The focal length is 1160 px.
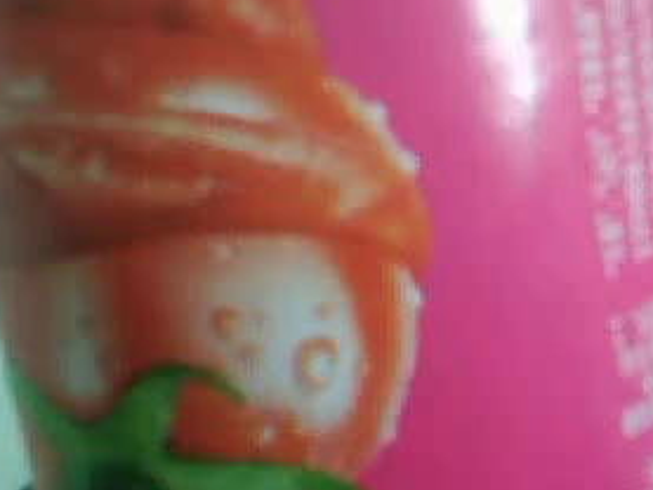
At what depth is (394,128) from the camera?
71mm

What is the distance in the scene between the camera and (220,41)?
70 millimetres

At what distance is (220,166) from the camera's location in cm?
7.1

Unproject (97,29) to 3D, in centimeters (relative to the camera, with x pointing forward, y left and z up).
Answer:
(7.2, 1.4, 1.3)

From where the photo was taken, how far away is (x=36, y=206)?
0.077 meters

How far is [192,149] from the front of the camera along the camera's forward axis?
0.072m

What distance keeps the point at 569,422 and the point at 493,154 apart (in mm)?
19

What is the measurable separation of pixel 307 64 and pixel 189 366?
0.067 feet

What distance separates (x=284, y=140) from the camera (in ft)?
0.232

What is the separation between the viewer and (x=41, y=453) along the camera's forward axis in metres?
0.084

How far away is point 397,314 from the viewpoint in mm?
72

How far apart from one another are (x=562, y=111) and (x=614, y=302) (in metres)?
0.013

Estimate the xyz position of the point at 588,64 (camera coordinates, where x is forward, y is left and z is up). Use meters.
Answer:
(0.073, -0.017, 0.012)

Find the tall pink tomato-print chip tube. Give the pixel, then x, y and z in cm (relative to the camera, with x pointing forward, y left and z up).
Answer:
(361,208), at (7.1, -0.2, 0.2)

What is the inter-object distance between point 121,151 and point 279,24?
1.3 cm
